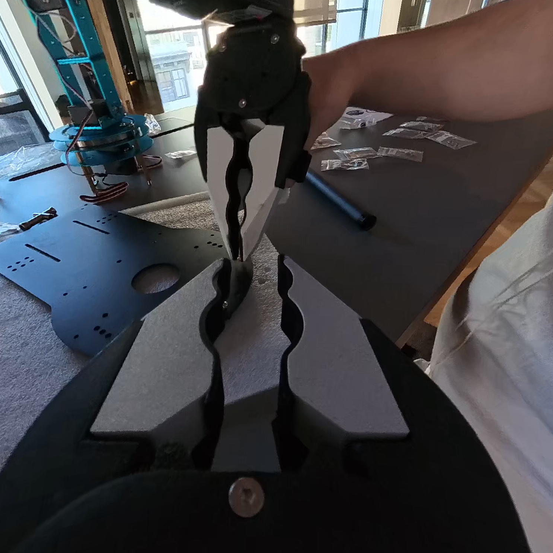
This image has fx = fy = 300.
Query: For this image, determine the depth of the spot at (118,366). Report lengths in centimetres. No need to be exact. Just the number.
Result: 8
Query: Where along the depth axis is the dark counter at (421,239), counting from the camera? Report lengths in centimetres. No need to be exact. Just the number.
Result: 29
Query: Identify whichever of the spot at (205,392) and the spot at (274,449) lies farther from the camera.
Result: spot at (274,449)
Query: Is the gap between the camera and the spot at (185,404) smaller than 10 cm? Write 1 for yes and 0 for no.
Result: 1
